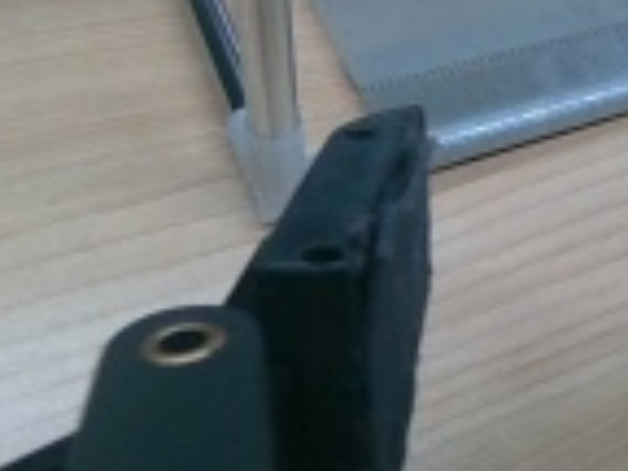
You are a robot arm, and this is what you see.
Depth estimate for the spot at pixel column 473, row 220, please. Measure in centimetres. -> The camera is 21.0 centimetres from the spot at pixel column 473, row 220.
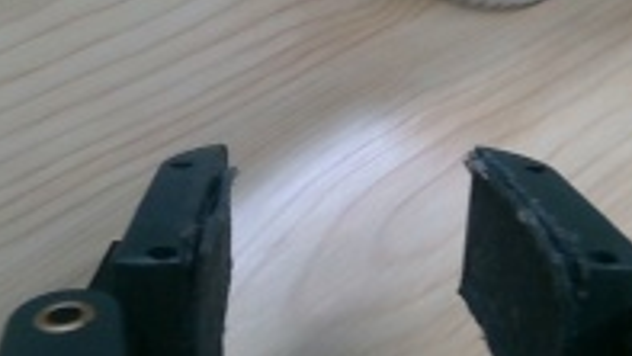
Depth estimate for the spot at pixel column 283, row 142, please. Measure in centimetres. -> The camera is 15.4 centimetres from the spot at pixel column 283, row 142.
